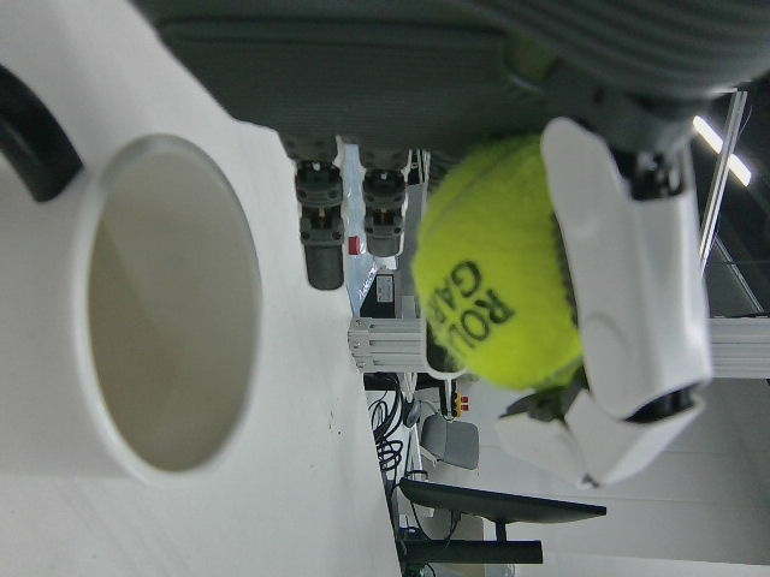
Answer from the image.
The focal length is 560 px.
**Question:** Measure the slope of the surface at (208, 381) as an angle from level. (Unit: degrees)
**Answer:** About 86°

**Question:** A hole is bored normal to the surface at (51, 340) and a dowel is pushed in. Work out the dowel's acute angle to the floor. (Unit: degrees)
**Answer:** About 3°

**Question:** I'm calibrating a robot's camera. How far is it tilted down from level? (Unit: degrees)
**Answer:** About 11°

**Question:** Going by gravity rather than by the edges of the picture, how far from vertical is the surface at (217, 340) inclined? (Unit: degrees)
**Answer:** About 6°

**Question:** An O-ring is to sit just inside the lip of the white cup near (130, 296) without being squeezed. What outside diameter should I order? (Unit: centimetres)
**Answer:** About 9.1 cm

